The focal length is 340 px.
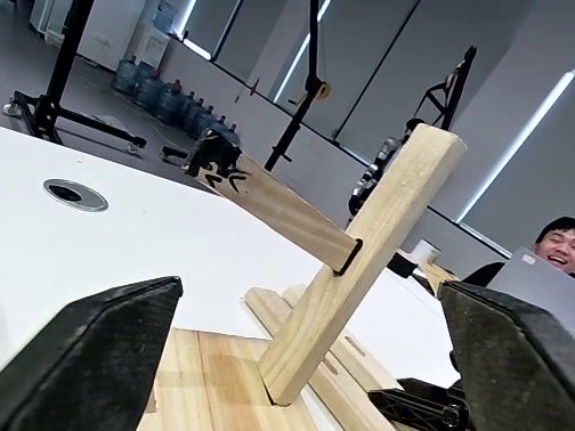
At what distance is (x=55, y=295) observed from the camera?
0.250 m

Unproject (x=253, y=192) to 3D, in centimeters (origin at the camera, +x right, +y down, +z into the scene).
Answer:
(-1.9, -1.3, 20.1)

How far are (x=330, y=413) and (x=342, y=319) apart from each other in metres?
0.105

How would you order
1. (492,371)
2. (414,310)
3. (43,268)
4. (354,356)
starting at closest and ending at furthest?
(492,371), (43,268), (354,356), (414,310)

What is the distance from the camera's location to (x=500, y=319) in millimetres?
64

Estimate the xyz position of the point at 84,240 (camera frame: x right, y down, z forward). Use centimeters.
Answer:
(-17.8, 2.3, 32.4)

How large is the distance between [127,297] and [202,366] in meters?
0.187

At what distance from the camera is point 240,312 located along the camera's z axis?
34.4 centimetres

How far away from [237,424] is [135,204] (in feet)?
0.995

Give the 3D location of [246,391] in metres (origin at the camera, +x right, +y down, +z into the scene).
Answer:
(-0.029, 0.125, 0.236)

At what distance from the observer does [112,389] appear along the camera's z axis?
0.066m

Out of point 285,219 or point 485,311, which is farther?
point 285,219

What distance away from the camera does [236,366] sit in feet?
0.827

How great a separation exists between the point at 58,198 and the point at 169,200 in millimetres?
148

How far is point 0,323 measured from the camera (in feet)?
0.692

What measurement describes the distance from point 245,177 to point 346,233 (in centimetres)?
7.8

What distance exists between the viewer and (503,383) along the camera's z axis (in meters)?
0.060

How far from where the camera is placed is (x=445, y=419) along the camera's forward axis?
0.856 feet

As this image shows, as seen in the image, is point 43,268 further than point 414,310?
No

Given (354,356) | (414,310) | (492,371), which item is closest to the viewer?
(492,371)

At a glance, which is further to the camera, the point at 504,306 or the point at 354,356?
the point at 354,356

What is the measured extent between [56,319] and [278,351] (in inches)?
8.09

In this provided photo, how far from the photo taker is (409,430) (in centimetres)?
27.2
